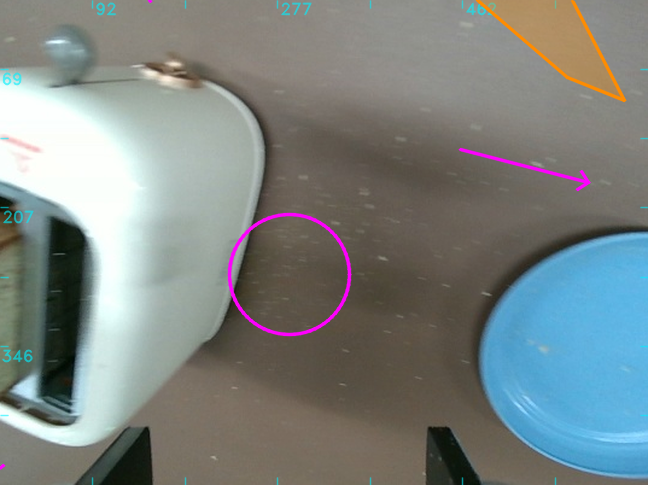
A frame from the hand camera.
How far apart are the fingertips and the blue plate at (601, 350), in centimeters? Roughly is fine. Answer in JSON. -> {"result_cm": 29}
